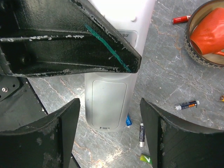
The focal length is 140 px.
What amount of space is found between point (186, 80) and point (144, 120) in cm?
18.0

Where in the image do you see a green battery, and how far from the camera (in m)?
(145, 158), 0.243 m

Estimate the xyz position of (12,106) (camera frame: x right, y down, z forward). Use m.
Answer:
(-0.221, 0.050, 0.303)

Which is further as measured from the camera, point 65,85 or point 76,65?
point 65,85

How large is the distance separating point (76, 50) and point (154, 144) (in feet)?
0.279

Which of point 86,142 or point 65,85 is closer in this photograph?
point 86,142

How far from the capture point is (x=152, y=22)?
287 mm

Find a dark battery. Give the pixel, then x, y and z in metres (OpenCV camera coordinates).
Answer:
[141, 131], at (0.054, 0.088, 0.254)

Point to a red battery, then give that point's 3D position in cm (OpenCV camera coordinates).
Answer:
(181, 19), at (13.7, -12.7, 27.0)

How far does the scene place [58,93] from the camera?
294mm

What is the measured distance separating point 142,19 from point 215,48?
198mm

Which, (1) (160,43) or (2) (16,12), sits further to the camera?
(1) (160,43)

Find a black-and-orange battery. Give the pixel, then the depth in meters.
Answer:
(188, 104), 0.246 meters

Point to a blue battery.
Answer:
(128,120)

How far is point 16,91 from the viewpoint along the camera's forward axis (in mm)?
306

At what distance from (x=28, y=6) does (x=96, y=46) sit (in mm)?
41

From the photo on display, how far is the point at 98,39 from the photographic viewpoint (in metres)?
0.080

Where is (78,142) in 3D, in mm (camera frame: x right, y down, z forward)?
(-68, 117, 274)

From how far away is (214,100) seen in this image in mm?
250

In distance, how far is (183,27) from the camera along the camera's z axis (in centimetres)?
27.6

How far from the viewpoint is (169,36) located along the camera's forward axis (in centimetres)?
27.8

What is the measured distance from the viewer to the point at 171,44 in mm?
275
